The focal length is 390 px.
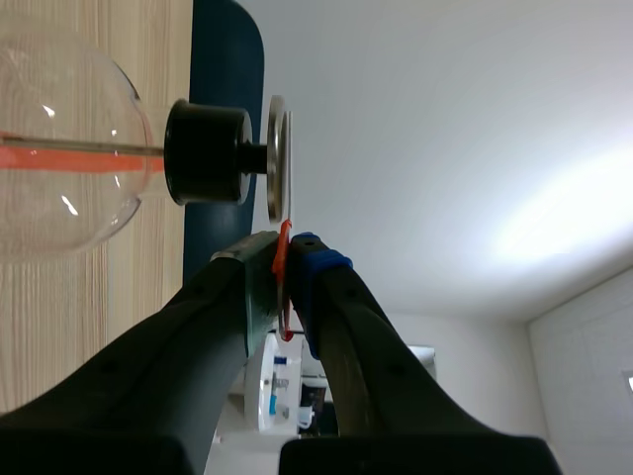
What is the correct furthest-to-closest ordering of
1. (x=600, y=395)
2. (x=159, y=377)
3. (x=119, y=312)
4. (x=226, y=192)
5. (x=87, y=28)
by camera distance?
(x=600, y=395) → (x=119, y=312) → (x=87, y=28) → (x=226, y=192) → (x=159, y=377)

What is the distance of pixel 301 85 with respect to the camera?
1052 millimetres

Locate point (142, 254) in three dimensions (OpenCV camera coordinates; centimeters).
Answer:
(-18.9, 2.1, 40.6)

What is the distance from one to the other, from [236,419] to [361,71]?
1.94 metres

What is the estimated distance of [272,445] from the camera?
2.08 meters

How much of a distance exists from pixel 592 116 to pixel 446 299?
1379 mm

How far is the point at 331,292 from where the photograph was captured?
9.1 cm

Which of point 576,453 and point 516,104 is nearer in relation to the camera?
point 516,104

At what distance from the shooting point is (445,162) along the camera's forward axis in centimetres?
127.0

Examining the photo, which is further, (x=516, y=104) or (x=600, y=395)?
(x=600, y=395)

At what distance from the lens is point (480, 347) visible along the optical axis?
2.42 m

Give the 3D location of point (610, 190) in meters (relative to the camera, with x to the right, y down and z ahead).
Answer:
(0.996, -0.154, 1.318)

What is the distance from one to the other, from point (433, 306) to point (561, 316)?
703 mm

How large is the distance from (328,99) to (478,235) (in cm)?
92.0

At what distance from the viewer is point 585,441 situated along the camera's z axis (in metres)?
1.94

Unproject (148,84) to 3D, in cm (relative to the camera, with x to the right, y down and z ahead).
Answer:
(-17.6, -15.2, 38.8)

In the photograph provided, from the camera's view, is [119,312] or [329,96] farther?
[329,96]

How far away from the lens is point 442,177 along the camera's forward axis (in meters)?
1.34

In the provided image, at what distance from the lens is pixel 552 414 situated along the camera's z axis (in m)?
2.19

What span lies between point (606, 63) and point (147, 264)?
111.2 cm

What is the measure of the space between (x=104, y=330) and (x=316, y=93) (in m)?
0.89

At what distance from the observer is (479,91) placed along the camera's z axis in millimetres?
1027

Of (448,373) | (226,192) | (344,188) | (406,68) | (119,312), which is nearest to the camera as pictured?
(226,192)
